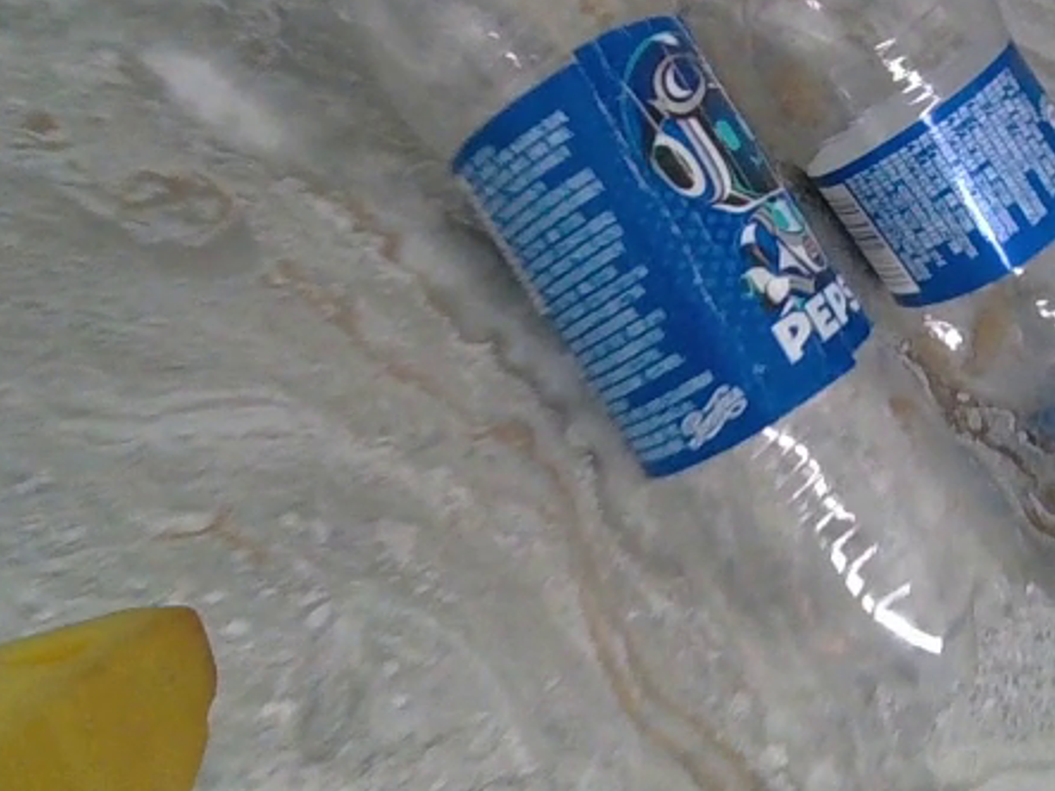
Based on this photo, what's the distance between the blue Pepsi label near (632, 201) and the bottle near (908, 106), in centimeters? 7.2
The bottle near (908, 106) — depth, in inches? 8.1
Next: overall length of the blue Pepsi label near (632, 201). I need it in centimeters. 7.5
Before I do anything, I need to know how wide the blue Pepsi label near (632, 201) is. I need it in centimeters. 5.2
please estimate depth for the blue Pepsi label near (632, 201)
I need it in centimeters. 17.2
